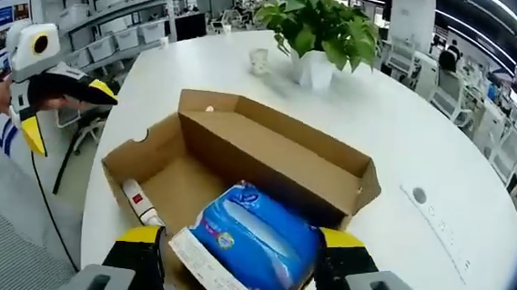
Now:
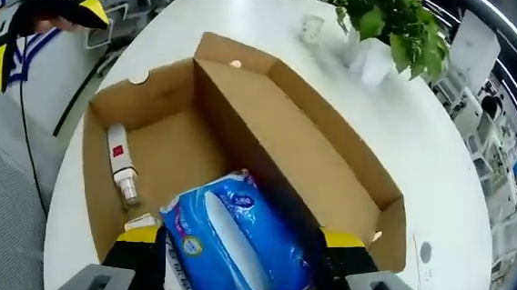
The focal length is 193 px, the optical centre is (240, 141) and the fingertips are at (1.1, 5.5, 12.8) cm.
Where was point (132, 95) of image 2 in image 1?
[136, 152]
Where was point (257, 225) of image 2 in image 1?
[266, 210]
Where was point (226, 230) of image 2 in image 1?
[247, 220]
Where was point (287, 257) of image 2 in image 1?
[298, 226]
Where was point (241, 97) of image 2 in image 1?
[224, 131]
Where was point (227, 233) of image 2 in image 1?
[248, 221]
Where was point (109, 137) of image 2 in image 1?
[125, 191]
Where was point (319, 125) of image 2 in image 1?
[288, 136]
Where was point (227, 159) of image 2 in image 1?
[226, 182]
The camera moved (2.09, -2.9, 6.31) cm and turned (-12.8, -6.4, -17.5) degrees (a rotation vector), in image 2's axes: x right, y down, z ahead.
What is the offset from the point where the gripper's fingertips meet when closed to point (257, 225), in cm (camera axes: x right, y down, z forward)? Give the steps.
Match in image 1: (266, 210)
Lens distortion: small
With the camera's turn undone = (266, 210) rotated by (12.8, 6.4, 17.5) degrees = (271, 173)
Shift in y = 173 − 225 = -52 px
Pixels from centre = 173 − 141 = 32 px
Depth = (focal length × move down − pixels from centre × move ahead) ÷ shift = (193 × (-2.9) − 32 × 6.31) ÷ (-52) = (-559.7 − 201.92) ÷ (-52) = -761.62 ÷ (-52) = 14.6 cm
Right of the camera ≈ 1.4 cm
Down from the camera ≈ 7.0 cm
From the fingertips = (right, down, depth) − fingertips = (1.4, 7.0, 14.6) − (1.1, 5.5, 12.8) = (0.3, 1.5, 1.8) cm
Between the fingers? no
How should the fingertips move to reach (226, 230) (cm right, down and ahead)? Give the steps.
Match in image 1: (247, 220)
Lens distortion: small
With the camera's turn undone = (247, 220) rotated by (12.8, 6.4, 17.5) degrees = (251, 176)
Shift in y = 176 − 230 = -54 px
Pixels from centre = 176 − 141 = 35 px
Depth = (focal length × move down − pixels from centre × move ahead) ÷ shift = (193 × (-2.9) − 35 × 6.31) ÷ (-54) = (-559.7 − 220.85) ÷ (-54) = -780.55 ÷ (-54) = 14.5 cm
Right of the camera ≈ -1.1 cm
Down from the camera ≈ 7.3 cm
From the fingertips = (right, down, depth) − fingertips = (-1.1, 7.3, 14.5) − (1.1, 5.5, 12.8) = (-2.2, 1.8, 1.7) cm
Between the fingers? no
